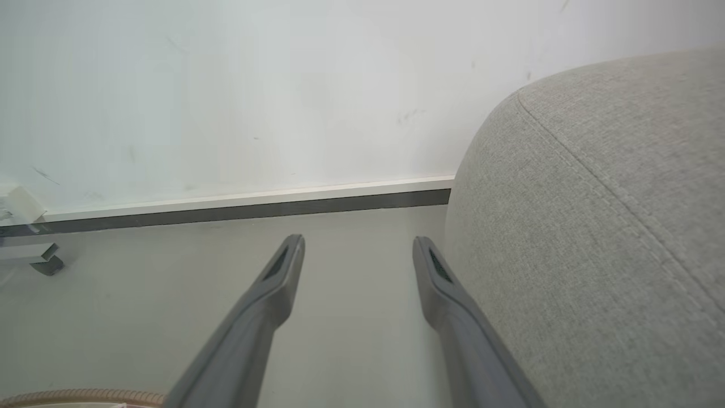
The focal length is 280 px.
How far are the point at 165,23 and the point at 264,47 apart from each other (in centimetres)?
15.3

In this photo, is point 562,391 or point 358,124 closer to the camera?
point 562,391

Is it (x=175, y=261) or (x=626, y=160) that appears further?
(x=175, y=261)

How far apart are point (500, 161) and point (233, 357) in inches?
8.37

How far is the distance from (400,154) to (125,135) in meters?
0.554

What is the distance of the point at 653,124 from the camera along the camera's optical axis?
0.134m

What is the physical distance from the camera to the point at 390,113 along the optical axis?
0.488 meters

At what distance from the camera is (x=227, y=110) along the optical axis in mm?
496

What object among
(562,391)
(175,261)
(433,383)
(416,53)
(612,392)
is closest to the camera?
(612,392)

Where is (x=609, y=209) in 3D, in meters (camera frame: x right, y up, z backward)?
(0.117, 0.008, -0.125)

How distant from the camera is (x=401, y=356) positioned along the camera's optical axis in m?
0.402

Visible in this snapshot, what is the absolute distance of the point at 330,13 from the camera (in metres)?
0.391

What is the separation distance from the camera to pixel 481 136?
0.251 m

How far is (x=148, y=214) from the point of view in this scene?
677 millimetres

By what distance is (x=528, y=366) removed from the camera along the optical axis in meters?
0.146

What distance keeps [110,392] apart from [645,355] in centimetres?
42.3

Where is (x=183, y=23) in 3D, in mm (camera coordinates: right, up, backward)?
(-273, 310, -402)

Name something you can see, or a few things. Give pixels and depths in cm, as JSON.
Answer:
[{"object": "dark skirting", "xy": [243, 211], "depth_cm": 65.5}, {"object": "seat", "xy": [595, 226], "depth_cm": 12.8}]
